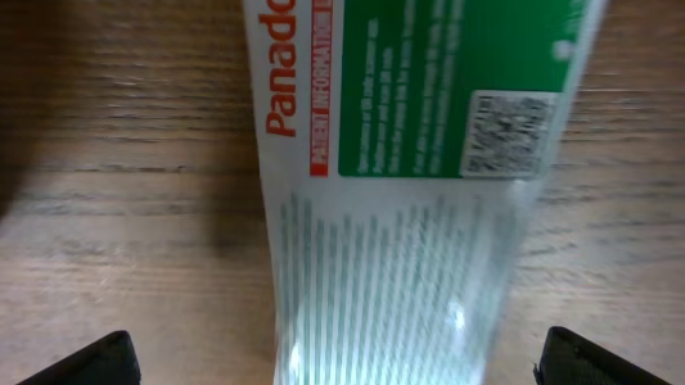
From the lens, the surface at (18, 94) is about 9.0 cm away.
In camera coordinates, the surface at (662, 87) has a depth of 9.3 cm.
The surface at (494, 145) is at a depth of 6.5 cm.
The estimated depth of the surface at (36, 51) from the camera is 8.6 cm.
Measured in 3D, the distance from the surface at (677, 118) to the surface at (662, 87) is 0.9 cm.
